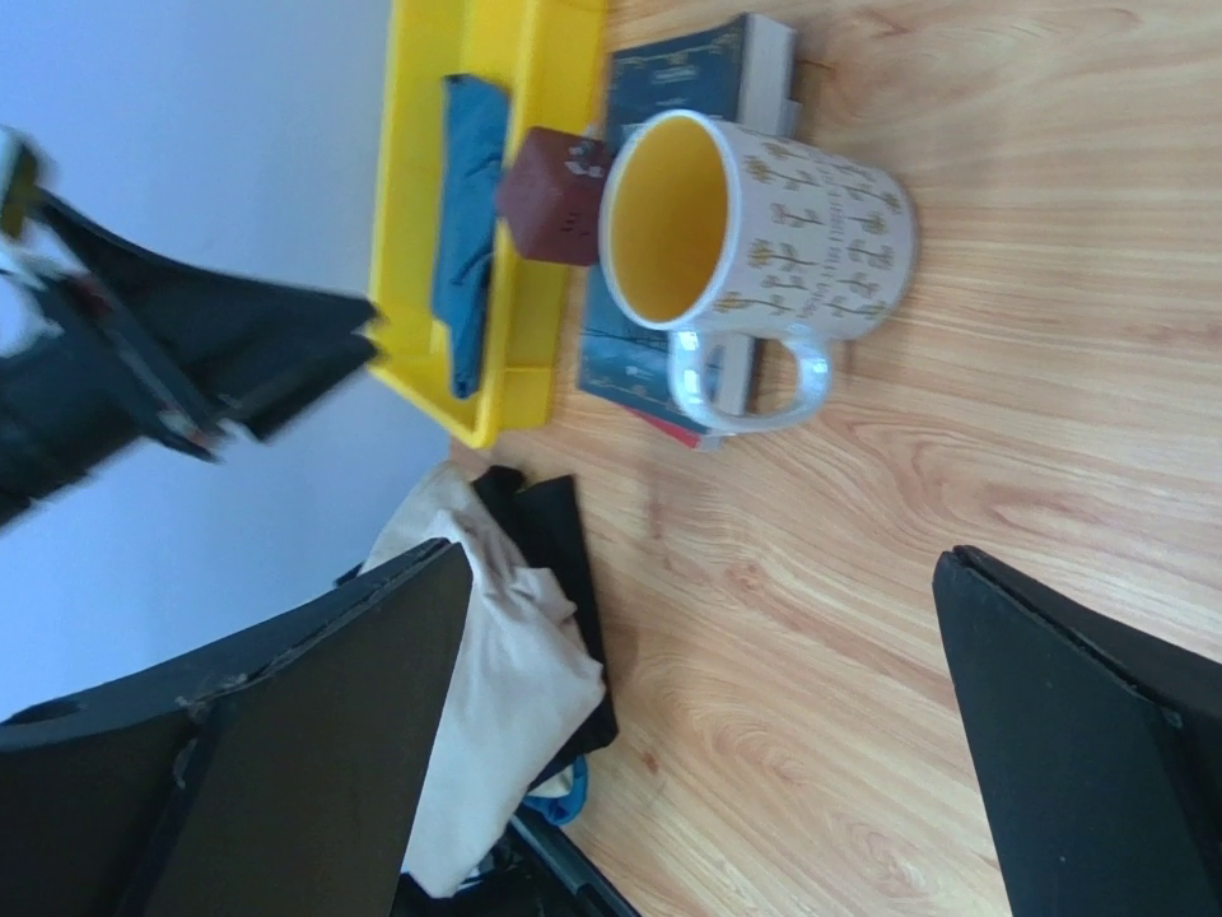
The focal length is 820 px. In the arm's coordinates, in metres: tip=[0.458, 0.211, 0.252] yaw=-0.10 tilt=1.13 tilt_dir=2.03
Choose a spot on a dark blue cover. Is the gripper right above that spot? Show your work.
Dark blue cover: at (680, 71)
Spot straight below the gripper: (1172, 495)
Offset right in the image ≈ -0.229 m
Offset up in the image ≈ 0.222 m
Image right, in the arm's axes = (cos(yaw), sin(yaw)) = (cos(-0.10), sin(-0.10)) = (0.995, -0.100)
Image up, in the arm's axes = (-sin(yaw), cos(yaw)) = (0.100, 0.995)
Move = offset right · image right + offset up · image up = -0.229 · (0.995, -0.100) + 0.222 · (0.100, 0.995) = (-0.206, 0.244) m
Target = tip + move = (0.458, 0.211) + (-0.206, 0.244) = (0.252, 0.455) m
Distance to move = √((-0.206)² + 0.244²) = 0.319 m
Lined up (within 0.02 m)? 0.319 ≥ 0.02, so no
